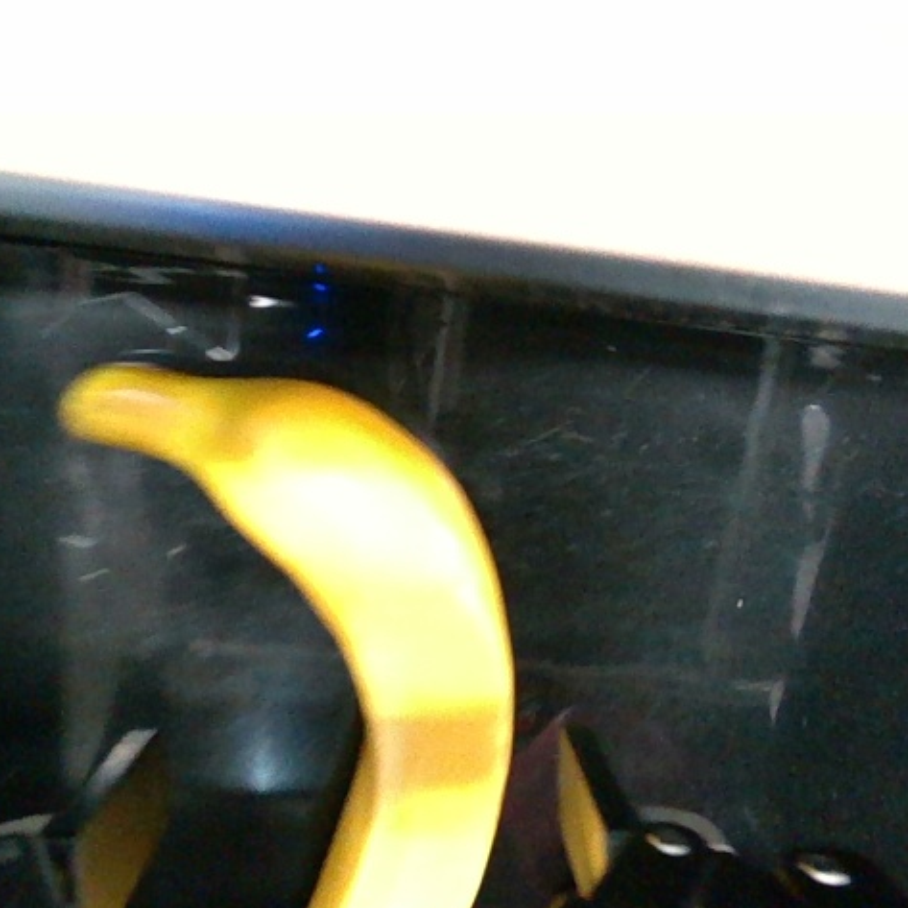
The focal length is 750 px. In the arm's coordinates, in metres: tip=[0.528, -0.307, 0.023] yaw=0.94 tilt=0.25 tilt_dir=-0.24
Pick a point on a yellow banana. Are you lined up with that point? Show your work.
Yellow banana: at (321, 480)
Where the gripper would land: (364, 748)
Gap right in the picture ≈ -0.006 m
Gap up in the picture ≈ 0.062 m
Picture right, in the arm's axes = (cos(yaw), sin(yaw)) = (cos(0.94), sin(0.94)) = (0.590, 0.808)
Picture up, in the arm's axes = (-sin(yaw), cos(yaw)) = (-0.808, 0.590)
Move = gap right × picture right + gap up × picture up = -0.006 × (0.590, 0.808) + 0.062 × (-0.808, 0.590) = (-0.054, 0.032) m
New position = tip + move = (0.528, -0.307) + (-0.054, 0.032) = (0.474, -0.275) m
Distance to move = √((-0.054)² + 0.032²) = 0.063 m
Lined up (within 0.02 m)? 0.063 ≥ 0.02, so no
